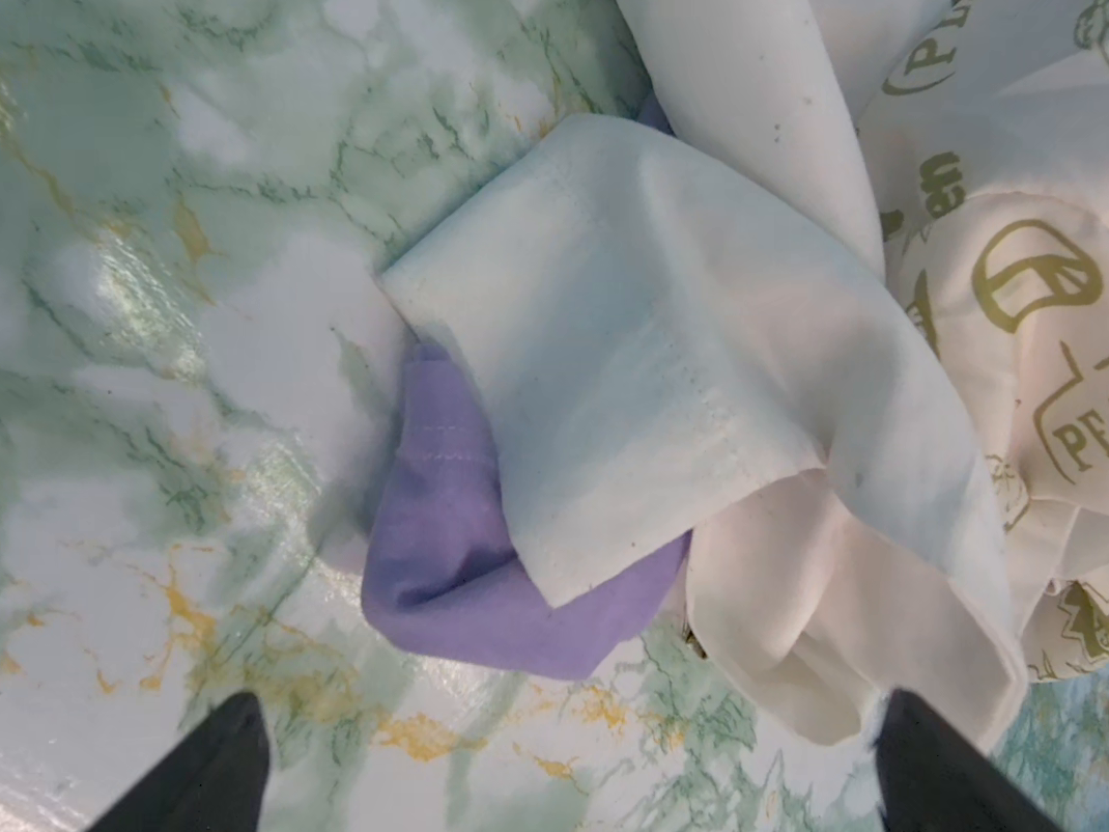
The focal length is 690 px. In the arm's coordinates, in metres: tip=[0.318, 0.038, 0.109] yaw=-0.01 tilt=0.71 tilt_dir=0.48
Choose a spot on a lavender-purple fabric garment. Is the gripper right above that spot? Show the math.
Lavender-purple fabric garment: pixel (453, 600)
Going straight down, the gripper lands at: (317, 498)
Gap right in the picture ≈ 0.019 m
Gap up in the picture ≈ -0.017 m
Picture right, in the arm's axes = (cos(yaw), sin(yaw)) = (cos(-0.01), sin(-0.01)) = (1.000, -0.010)
Picture up, in the arm's axes = (-sin(yaw), cos(yaw)) = (0.010, 1.000)
Move = gap right × picture right + gap up × picture up = 0.019 × (1.000, -0.010) + (-0.017) × (0.010, 1.000) = (0.019, -0.017) m
New position = tip + move = (0.318, 0.038) + (0.019, -0.017) = (0.337, 0.021) m
Length of the move = √(0.019² + (-0.017)²) = 0.025 m
Lined up (within 0.02 m)? 0.025 ≥ 0.02, so no
